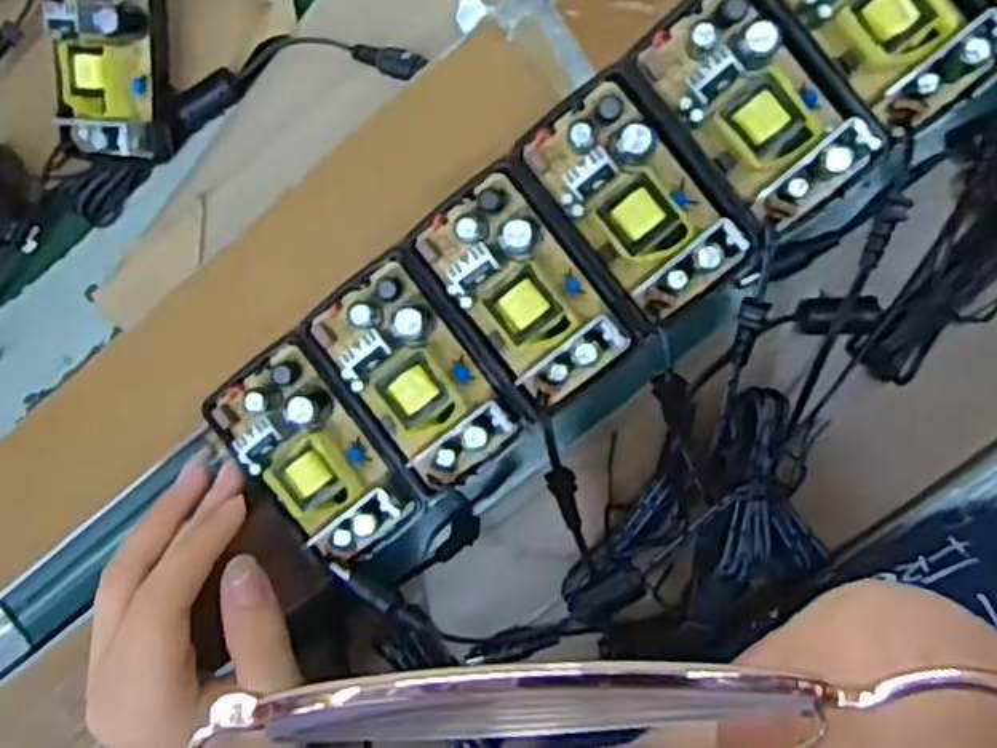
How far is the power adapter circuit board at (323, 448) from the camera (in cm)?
33.8
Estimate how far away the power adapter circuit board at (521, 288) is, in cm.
32.0
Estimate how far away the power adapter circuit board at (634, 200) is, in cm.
31.4
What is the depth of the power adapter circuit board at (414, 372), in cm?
32.9
